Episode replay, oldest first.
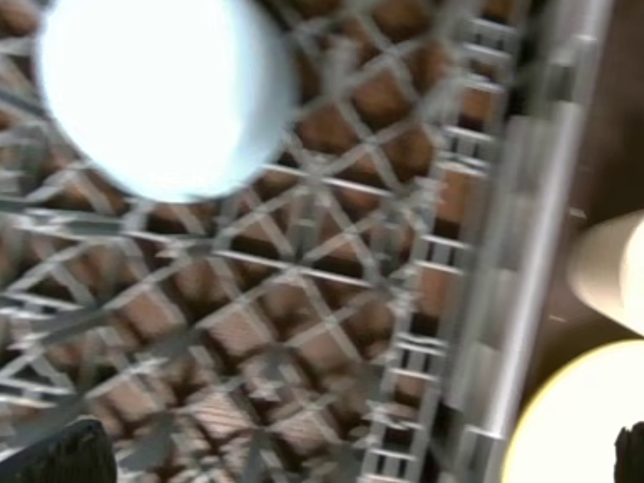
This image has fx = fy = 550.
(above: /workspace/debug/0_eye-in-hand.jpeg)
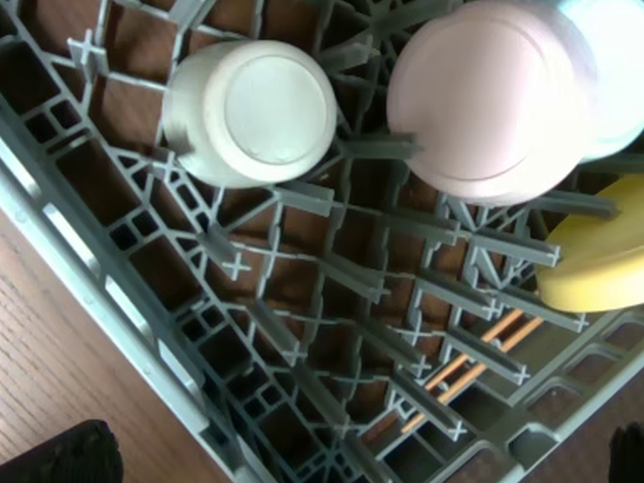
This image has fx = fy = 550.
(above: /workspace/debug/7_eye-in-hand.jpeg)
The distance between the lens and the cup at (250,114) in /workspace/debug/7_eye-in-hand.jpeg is 23 cm.
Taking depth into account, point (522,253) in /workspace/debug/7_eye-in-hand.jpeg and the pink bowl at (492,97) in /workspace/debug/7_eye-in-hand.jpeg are 12 cm apart.
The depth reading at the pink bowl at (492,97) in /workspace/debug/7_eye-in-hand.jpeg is 28 cm.
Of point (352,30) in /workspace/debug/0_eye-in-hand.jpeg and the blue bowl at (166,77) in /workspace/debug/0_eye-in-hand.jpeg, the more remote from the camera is point (352,30) in /workspace/debug/0_eye-in-hand.jpeg.
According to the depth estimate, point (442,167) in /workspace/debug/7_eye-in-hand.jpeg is 30 cm from the camera.
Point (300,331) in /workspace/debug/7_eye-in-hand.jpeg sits 36 cm from the camera.
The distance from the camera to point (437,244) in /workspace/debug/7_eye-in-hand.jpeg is 38 cm.
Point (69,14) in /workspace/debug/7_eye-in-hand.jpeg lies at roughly 29 cm from the camera.
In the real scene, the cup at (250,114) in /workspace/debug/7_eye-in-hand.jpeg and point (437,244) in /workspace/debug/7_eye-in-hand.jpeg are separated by 20 cm, point to point.
